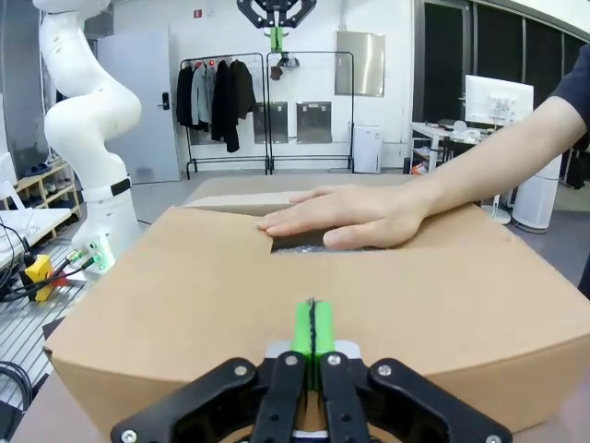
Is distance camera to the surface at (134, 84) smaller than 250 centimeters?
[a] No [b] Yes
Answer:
a
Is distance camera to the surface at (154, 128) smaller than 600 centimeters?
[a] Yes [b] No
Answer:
a
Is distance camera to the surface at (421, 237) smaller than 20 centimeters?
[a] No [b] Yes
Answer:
a
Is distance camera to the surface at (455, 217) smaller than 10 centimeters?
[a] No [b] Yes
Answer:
a
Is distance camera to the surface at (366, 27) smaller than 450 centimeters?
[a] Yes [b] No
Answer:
a
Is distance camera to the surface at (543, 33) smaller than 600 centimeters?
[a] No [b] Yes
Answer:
b
